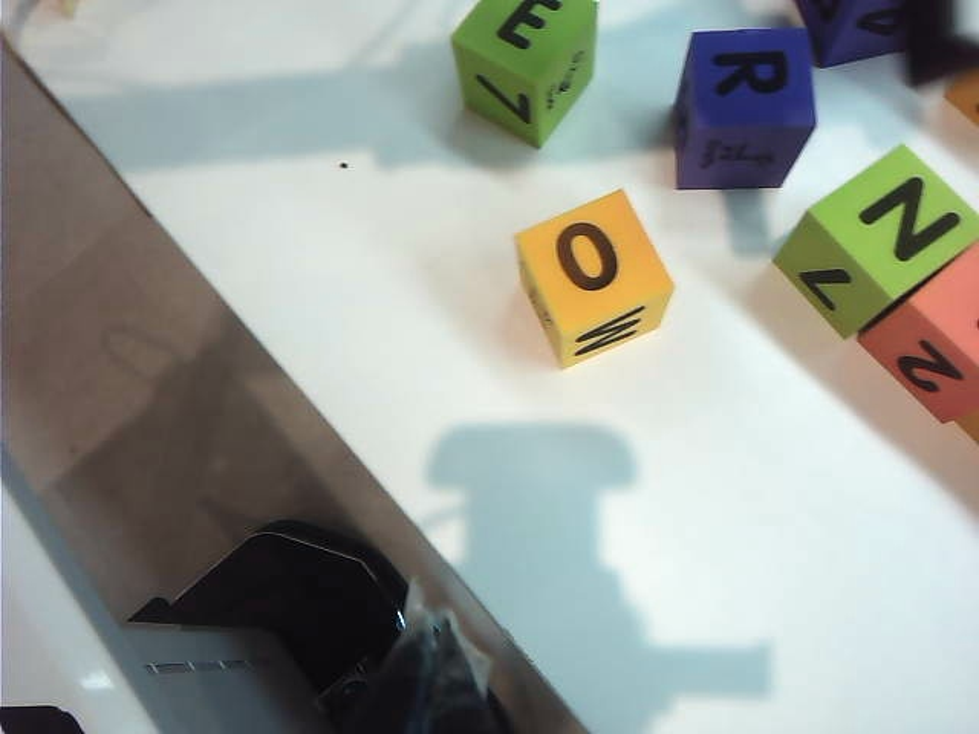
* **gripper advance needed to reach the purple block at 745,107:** 244 millimeters.
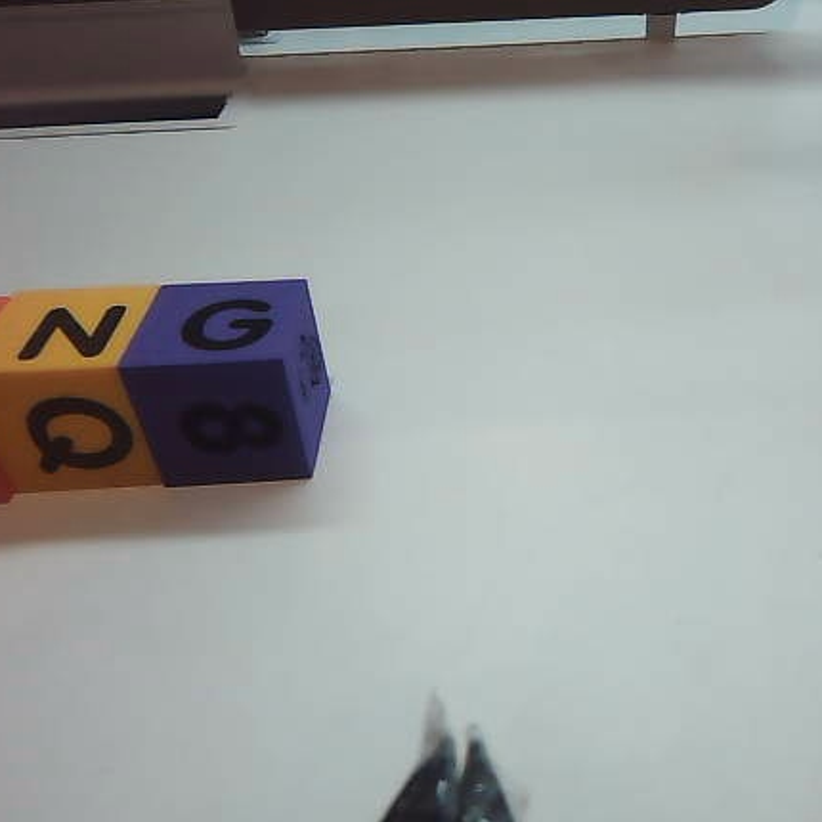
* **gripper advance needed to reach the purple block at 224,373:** 175 millimeters.
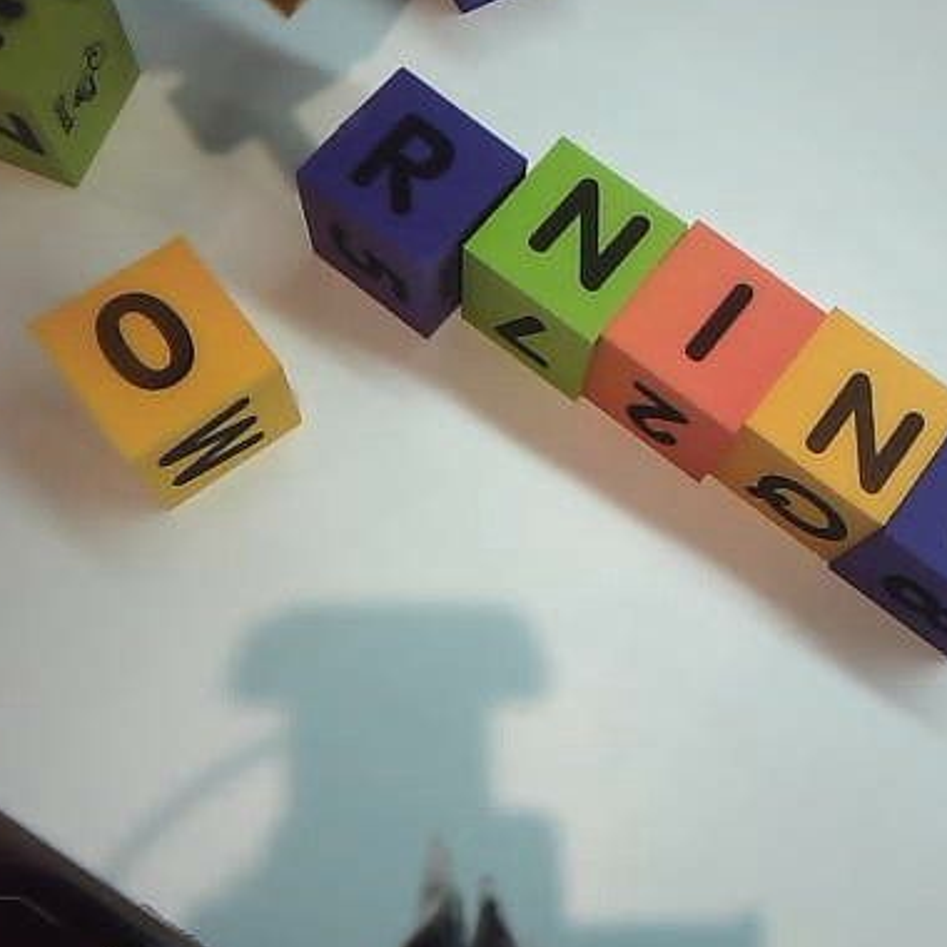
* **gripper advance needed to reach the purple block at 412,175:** 273 millimeters.
